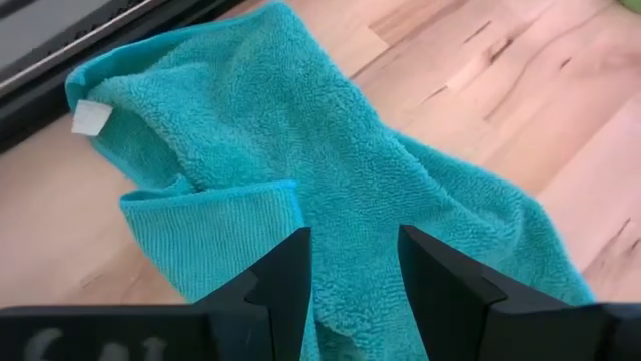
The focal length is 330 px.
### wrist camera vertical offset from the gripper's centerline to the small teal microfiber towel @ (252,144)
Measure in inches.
0.6 inches up

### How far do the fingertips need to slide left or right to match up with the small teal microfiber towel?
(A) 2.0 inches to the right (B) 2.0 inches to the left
B

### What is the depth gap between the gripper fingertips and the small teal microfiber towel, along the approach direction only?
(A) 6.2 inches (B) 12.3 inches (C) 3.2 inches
C

